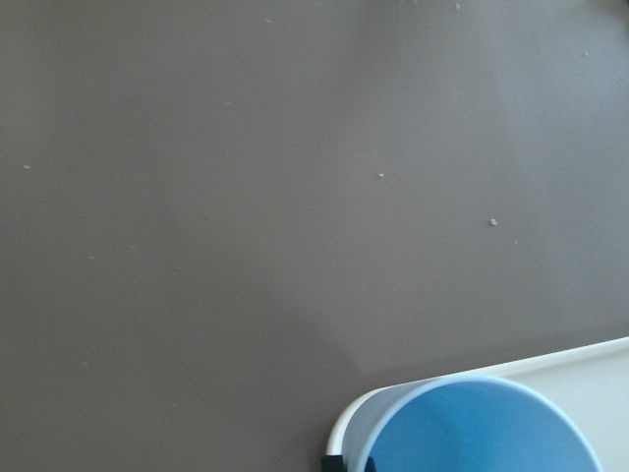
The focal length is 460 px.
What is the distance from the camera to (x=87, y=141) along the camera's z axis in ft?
0.842

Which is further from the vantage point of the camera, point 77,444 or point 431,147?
point 431,147

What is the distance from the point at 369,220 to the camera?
0.273 metres

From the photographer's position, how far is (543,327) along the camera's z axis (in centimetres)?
27.4

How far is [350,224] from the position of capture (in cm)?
27.1

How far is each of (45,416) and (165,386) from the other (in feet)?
0.183

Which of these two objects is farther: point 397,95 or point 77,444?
point 397,95

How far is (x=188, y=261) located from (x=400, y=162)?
0.467 ft

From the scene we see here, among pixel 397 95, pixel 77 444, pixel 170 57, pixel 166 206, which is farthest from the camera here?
pixel 397 95

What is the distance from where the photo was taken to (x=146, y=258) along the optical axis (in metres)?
0.245

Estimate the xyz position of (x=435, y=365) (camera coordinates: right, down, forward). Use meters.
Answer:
(0.068, 0.071, 0.257)

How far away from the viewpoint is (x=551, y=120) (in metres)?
0.319

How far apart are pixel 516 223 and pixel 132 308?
0.234m

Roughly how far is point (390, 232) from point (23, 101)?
0.732 feet

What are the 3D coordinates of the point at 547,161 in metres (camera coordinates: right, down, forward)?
(0.157, -0.052, 0.308)

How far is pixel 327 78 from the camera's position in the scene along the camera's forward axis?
0.970ft

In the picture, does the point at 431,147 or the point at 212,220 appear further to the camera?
the point at 431,147

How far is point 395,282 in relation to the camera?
10.46 inches

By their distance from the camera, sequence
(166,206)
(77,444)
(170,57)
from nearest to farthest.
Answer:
1. (77,444)
2. (166,206)
3. (170,57)

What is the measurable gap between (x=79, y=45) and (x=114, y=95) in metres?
0.040

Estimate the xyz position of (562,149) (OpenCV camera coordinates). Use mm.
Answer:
(170, -61, 313)

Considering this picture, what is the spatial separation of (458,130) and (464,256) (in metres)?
0.086

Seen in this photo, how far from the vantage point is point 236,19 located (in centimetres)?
29.6
